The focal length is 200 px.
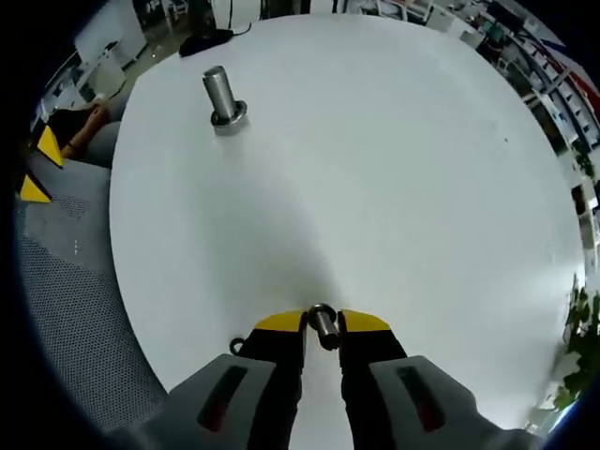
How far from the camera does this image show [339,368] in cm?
12.3

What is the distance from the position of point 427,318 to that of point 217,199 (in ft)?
0.663

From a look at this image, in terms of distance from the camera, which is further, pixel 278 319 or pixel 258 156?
pixel 258 156

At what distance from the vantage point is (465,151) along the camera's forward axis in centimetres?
18.1

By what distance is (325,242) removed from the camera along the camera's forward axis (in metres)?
0.146

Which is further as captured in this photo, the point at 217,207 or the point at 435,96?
the point at 435,96

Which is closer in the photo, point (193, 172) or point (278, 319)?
point (278, 319)

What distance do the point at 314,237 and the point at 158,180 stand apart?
16.6cm

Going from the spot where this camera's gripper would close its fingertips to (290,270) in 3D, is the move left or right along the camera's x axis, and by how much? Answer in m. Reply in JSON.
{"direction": "left", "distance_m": 0.028}

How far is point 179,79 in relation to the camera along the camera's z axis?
193mm

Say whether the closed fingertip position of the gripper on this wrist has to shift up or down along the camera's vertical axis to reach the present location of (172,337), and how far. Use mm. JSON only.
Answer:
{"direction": "down", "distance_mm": 43}

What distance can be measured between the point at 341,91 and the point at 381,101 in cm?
4.7

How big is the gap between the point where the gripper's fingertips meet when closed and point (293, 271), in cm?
3.6

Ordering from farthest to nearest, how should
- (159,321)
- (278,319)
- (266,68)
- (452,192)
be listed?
1. (266,68)
2. (452,192)
3. (159,321)
4. (278,319)

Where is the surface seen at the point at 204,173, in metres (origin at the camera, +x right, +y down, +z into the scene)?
(-0.098, -0.045, 0.155)

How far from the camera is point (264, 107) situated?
176mm

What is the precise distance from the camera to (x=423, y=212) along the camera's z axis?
15.7cm

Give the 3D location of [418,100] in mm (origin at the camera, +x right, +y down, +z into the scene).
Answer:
(136, -161, 196)

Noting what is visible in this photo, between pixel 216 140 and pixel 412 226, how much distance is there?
7.77 inches

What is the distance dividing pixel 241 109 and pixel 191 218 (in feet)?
0.353

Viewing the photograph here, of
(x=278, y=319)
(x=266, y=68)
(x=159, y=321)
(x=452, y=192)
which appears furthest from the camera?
(x=266, y=68)

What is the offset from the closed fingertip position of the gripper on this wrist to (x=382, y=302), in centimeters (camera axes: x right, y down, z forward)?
(4.1, 0.4, 1.0)

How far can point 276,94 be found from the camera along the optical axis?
0.182m

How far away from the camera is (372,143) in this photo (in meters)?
0.171

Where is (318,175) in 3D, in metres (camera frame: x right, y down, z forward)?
(0.004, -0.040, 0.159)

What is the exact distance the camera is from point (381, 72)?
206 millimetres

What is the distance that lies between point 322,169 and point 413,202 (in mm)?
85
